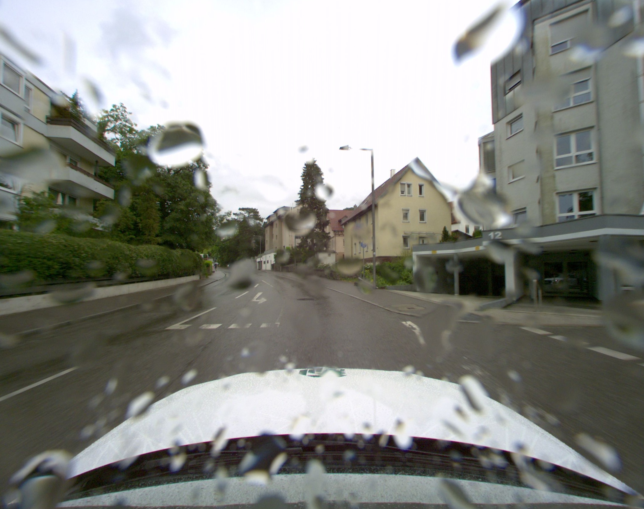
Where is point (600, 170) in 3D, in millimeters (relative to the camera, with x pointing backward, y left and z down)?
(-12510, -12054, -3565)

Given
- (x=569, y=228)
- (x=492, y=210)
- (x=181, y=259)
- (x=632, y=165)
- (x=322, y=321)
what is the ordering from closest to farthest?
1. (x=322, y=321)
2. (x=569, y=228)
3. (x=632, y=165)
4. (x=492, y=210)
5. (x=181, y=259)

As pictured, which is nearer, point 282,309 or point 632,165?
point 282,309

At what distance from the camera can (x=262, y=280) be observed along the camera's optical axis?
28.9m

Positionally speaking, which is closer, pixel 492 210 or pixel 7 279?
pixel 7 279

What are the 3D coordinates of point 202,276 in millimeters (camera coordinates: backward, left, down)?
(-27524, 11771, 2128)

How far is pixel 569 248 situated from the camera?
12953 mm

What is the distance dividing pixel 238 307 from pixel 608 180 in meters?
16.3

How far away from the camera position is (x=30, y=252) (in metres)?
8.53

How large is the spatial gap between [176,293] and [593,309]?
1892cm

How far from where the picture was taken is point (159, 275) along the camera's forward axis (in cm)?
1704

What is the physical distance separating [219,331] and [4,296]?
22.4 feet

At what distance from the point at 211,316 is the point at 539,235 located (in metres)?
13.0

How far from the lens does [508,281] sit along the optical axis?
13.1m

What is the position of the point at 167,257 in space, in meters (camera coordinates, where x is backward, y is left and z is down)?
(-17.54, 9.71, 0.19)

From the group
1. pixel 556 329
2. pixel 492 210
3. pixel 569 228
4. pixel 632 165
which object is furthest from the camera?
pixel 492 210

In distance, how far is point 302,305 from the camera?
10.4 metres

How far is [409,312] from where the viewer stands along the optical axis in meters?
8.32

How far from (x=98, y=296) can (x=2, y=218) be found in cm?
894

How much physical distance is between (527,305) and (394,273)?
7081 millimetres

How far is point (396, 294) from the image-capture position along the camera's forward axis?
43.3 ft

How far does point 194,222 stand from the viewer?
25211 millimetres

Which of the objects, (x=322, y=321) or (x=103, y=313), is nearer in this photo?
(x=322, y=321)
